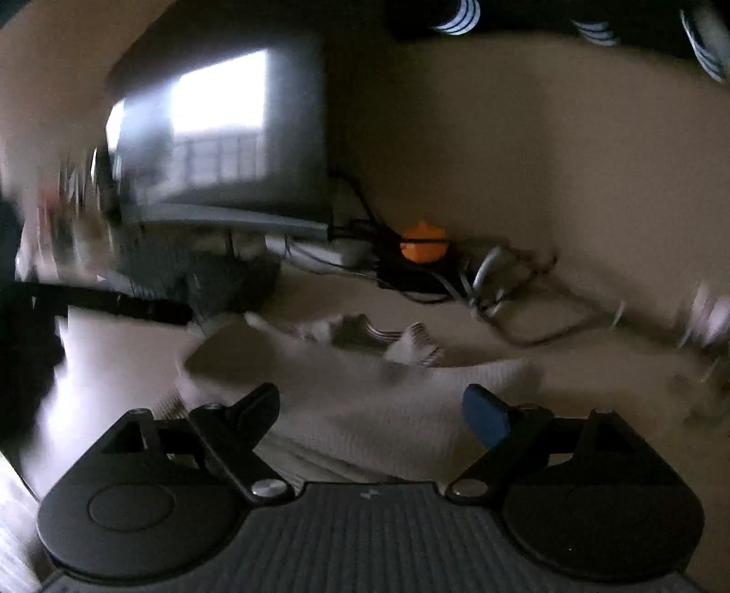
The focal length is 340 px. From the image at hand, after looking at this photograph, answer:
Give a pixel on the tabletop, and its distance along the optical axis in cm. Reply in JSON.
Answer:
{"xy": [593, 365], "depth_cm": 26.2}

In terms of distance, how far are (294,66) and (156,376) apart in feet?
1.180

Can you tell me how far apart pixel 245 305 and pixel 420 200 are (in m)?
0.248

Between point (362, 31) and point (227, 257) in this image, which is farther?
point (227, 257)

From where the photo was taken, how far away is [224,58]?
11.78 inches

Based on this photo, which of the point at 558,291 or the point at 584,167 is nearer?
the point at 584,167

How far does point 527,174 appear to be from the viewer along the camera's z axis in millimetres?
299

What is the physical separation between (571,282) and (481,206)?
0.131m

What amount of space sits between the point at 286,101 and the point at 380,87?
0.116m

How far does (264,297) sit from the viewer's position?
1.354 ft

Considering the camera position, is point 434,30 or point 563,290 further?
point 563,290

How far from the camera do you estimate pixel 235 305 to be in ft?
1.224

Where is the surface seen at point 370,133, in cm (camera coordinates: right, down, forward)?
(-0.5, -21.3, 38.5)

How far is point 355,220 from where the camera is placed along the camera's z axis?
0.460 metres

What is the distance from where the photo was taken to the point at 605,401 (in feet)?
0.753

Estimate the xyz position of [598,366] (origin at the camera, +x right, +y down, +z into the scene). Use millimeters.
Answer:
(209, 58, 260)

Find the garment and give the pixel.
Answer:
(388, 402)

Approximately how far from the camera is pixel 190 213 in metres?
0.476

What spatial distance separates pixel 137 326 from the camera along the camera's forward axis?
0.388 m
